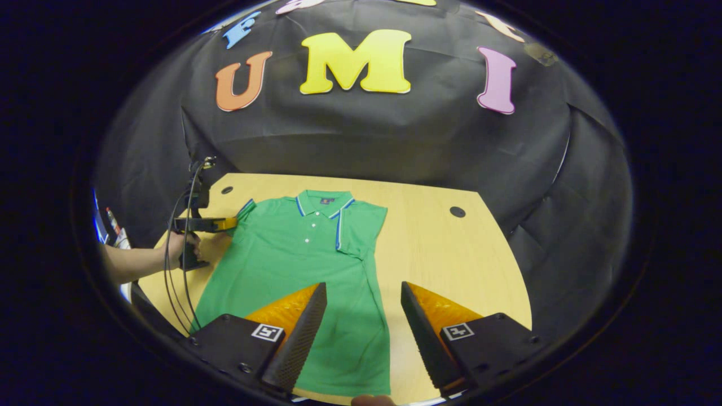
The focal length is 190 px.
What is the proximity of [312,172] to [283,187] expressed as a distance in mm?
129

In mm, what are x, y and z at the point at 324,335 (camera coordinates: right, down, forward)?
(-63, 242, 223)

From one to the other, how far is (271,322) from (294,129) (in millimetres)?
628

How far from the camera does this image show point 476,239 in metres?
0.414

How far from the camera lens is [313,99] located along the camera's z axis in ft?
1.524

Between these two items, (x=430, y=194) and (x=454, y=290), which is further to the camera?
(x=430, y=194)

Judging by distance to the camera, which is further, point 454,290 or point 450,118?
point 450,118

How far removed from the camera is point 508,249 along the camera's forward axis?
372 millimetres

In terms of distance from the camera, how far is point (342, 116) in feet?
1.634

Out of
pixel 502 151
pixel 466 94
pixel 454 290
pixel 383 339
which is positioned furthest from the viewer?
pixel 502 151

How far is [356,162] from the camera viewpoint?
608mm

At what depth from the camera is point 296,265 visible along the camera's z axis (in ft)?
1.128

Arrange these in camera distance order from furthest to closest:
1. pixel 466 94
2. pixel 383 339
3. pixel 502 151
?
1. pixel 502 151
2. pixel 466 94
3. pixel 383 339

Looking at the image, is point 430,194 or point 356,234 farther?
point 430,194

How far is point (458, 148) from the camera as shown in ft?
1.678

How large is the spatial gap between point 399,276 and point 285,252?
25.2 centimetres

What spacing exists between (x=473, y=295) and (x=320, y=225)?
409 millimetres

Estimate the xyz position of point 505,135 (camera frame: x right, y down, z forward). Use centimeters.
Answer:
(49.1, -28.1, 42.4)

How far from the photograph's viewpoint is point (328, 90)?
1.451ft

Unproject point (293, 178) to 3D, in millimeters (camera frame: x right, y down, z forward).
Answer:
(-264, -128, 655)

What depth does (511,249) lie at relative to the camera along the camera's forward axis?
2.179ft

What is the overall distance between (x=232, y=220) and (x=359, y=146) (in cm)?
46.0

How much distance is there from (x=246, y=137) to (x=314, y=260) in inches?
23.46
